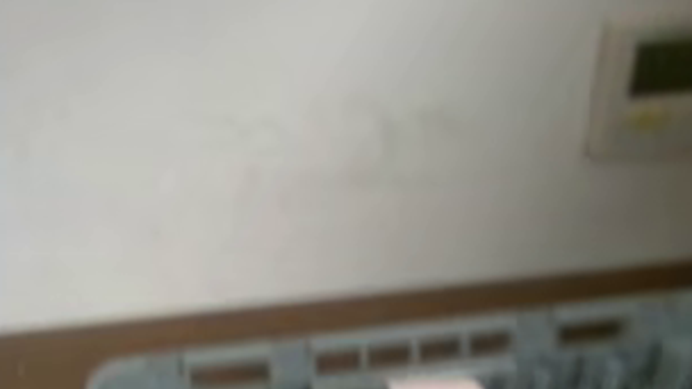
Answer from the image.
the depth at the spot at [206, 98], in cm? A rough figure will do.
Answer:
I'd estimate 66 cm.
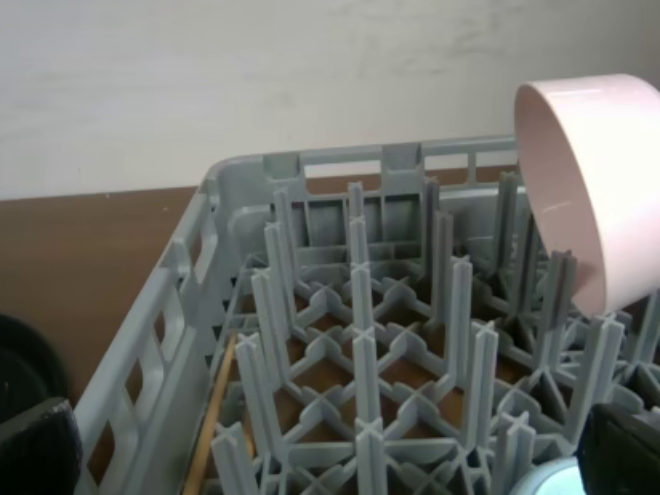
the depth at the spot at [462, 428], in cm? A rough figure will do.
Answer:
I'd estimate 27 cm.
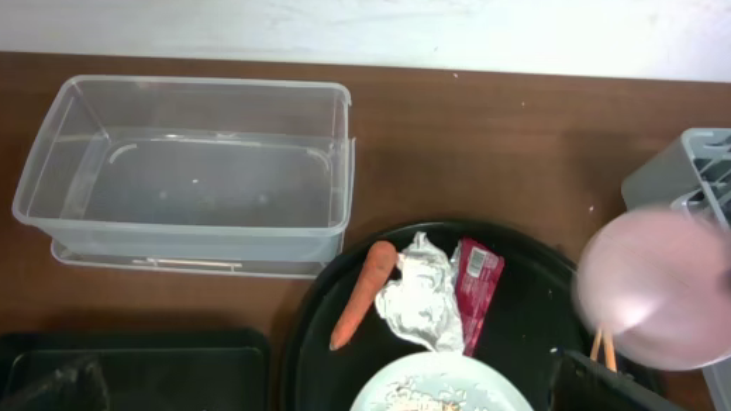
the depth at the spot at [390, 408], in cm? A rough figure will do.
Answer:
I'd estimate 43 cm.
